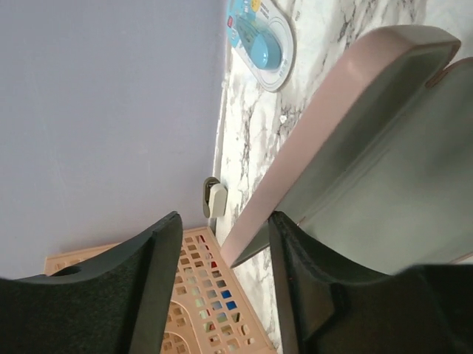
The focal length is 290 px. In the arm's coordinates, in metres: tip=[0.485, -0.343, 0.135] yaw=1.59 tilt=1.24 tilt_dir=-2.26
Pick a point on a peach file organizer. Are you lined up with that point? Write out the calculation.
Peach file organizer: pixel (207, 310)
Where the gripper would land if lowered straight down: (240, 214)
Gap right in the picture ≈ -0.219 m
Gap up in the picture ≈ -0.220 m
Picture right, in the arm's axes = (cos(yaw), sin(yaw)) = (cos(1.59), sin(1.59)) = (-0.019, 1.000)
Picture up, in the arm's axes = (-sin(yaw), cos(yaw)) = (-1.000, -0.019)
Move = gap right · picture right + gap up · picture up = -0.219 · (-0.019, 1.000) + (-0.220) · (-1.000, -0.019) = (0.224, -0.215) m
Goal = tip + move = (0.485, -0.343) + (0.224, -0.215) = (0.709, -0.558) m
Distance to move = √(0.224² + (-0.215)²) = 0.310 m
Lined up (within 0.02 m)? 0.310 ≥ 0.02, so no
